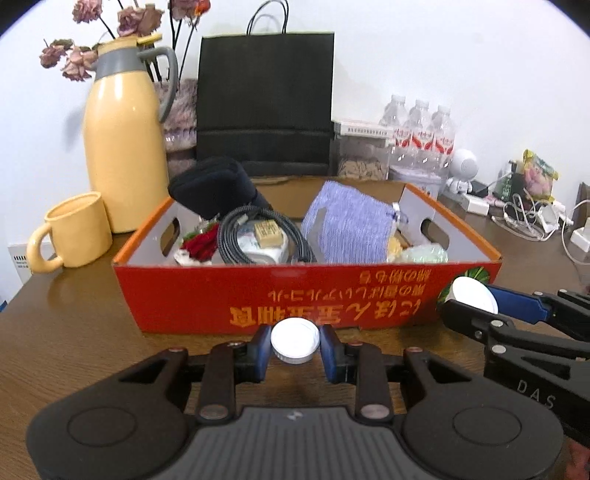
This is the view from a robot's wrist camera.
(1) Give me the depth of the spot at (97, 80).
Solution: 26.2cm
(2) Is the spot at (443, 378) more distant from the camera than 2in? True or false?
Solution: true
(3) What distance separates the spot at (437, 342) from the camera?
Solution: 21.5cm
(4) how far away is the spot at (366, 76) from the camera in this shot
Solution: 49.9cm
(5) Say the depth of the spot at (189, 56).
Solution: 44.5cm
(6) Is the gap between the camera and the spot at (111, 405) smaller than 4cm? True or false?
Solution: false
